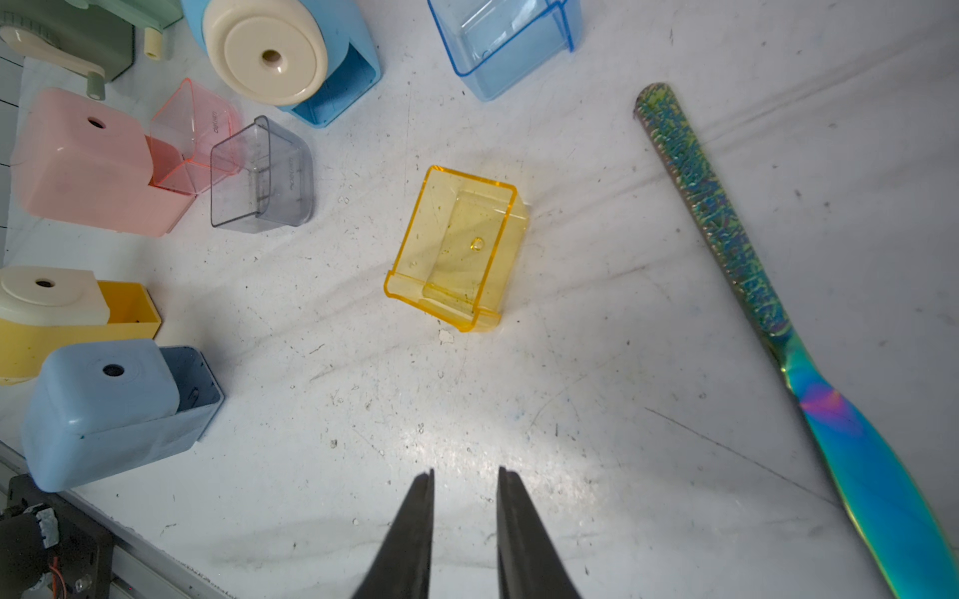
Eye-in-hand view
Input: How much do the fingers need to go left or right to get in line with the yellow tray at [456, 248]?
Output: Left: 7 millimetres.
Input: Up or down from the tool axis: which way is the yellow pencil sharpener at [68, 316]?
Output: Down.
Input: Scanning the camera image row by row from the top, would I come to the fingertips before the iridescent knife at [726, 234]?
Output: No.
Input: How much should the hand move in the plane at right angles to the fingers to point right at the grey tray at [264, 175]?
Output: Left: 123 millimetres; up: 60 millimetres.
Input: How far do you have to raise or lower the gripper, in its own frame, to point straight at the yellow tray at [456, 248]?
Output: Up: 31 millimetres.
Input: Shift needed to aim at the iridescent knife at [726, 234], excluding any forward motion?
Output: Right: 99 millimetres; up: 51 millimetres.
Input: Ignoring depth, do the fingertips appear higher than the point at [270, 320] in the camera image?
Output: No.
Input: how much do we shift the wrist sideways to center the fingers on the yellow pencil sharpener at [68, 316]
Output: Left: 267 millimetres.
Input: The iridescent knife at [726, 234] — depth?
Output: 129 millimetres.
